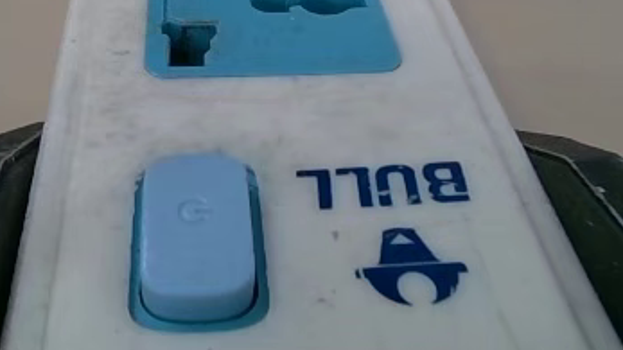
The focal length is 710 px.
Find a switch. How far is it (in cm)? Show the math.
Position in the image: (194, 210)
Endpoints: (196, 155), (196, 322)
Apparent size = 322 - 155 = 167 px
True size ~ 1.6 cm
Depth = focal length * true size / apparent size = 710 * 1.6 / 167 = 6.8 cm
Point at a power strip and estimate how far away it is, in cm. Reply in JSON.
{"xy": [295, 243], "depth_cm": 6.8}
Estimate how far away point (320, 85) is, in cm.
8.4
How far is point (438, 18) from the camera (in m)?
0.097
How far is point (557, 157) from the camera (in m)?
0.078
